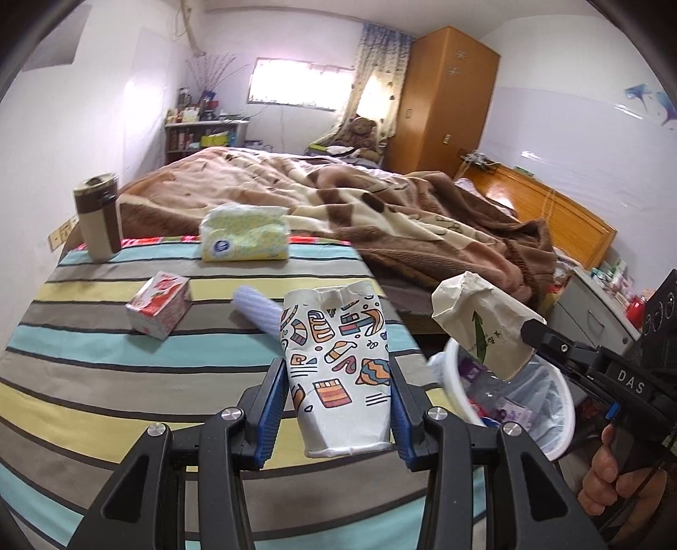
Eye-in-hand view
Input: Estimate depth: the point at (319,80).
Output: 1877 millimeters
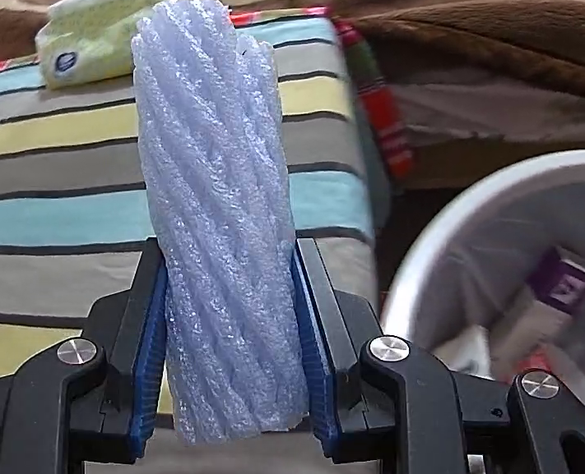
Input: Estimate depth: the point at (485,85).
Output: 466 millimeters
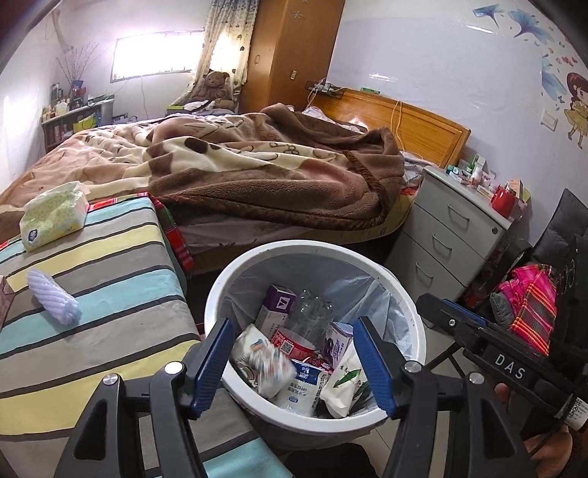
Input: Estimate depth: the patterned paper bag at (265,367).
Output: 206 millimeters
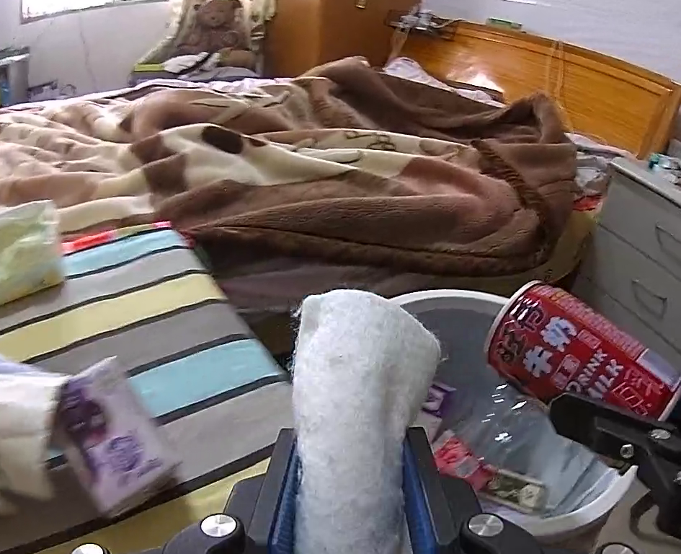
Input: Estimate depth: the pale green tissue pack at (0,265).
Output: 313 millimeters
